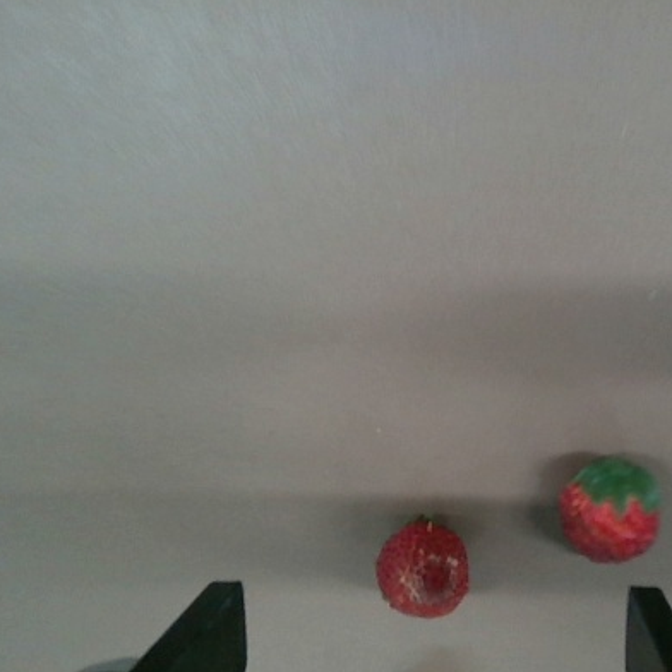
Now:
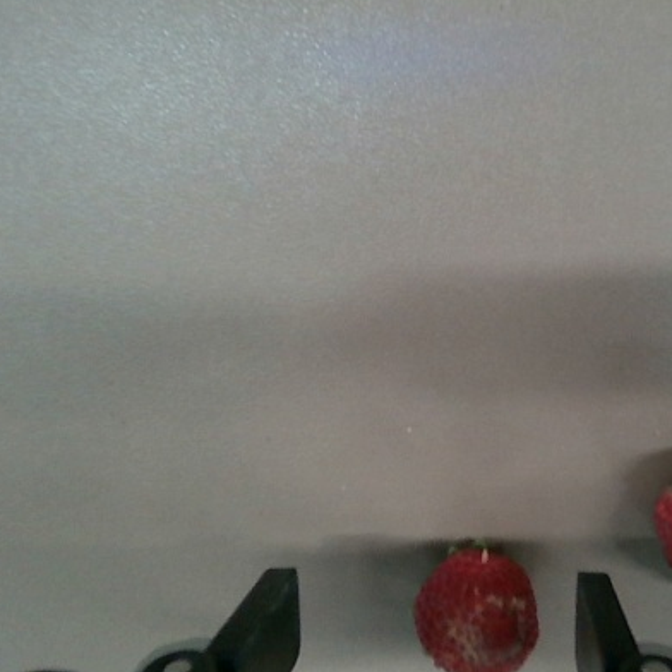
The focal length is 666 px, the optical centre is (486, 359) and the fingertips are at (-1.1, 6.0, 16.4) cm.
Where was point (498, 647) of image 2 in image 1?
[434, 590]
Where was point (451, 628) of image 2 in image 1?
[401, 577]
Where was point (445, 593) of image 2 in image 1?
[399, 553]
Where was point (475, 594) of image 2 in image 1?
[420, 553]
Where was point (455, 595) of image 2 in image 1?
[405, 554]
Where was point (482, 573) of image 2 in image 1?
[426, 539]
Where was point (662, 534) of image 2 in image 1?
[561, 514]
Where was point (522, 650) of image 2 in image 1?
[453, 596]
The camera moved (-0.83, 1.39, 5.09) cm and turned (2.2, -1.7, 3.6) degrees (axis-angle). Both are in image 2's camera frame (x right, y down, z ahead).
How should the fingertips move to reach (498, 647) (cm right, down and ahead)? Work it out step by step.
In image 1: (434, 590)
Lens distortion: small
Corrected for the turn = (434, 590) rotated by (-2.2, 1.7, -3.6) degrees = (469, 621)
Disparity in x = 469 - 498 = -29 px
Pixels from centre = 469 - 486 = -17 px
Depth = (focal length × move right - pixels from centre × move ahead) / disparity = (666 × (-0.83) - (-17) × 5.09) / (-29) = (-552.78 - (-86.53)) / (-29) = -466.25 / (-29) = 16.1 cm
Right of the camera = (x - centre x) × depth / focal length = (498 - 486) × 16.1 / 666 = 0.3 cm
Down from the camera = (y - centre y) × depth / focal length = (647 - 359) × 16.1 / 666 = 7.0 cm
From the fingertips = (right, down, depth) - fingertips = (0.3, 7.0, 16.1) - (-1.1, 6.0, 16.4) = (1.4, 1.0, -0.3) cm
Between the fingers? maybe
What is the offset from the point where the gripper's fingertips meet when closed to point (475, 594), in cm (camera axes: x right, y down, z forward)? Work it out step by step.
In image 1: (420, 553)
Lens distortion: small
Corrected for the turn = (420, 553) rotated by (-2.2, 1.7, -3.6) degrees = (452, 584)
Disparity in x = 452 - 475 = -23 px
Pixels from centre = 452 - 486 = -34 px
Depth = (focal length × move right - pixels from centre × move ahead) / disparity = (666 × (-0.83) - (-34) × 5.09) / (-23) = (-552.78 - (-173.06)) / (-23) = -379.72 / (-23) = 16.5 cm
Right of the camera = (x - centre x) × depth / focal length = (475 - 486) × 16.5 / 666 = -0.3 cm
Down from the camera = (y - centre y) × depth / focal length = (594 - 359) × 16.5 / 666 = 5.8 cm
From the fingertips = (right, down, depth) - fingertips = (-0.3, 5.8, 16.5) - (-1.1, 6.0, 16.4) = (0.8, -0.2, 0.1) cm
Between the fingers? yes
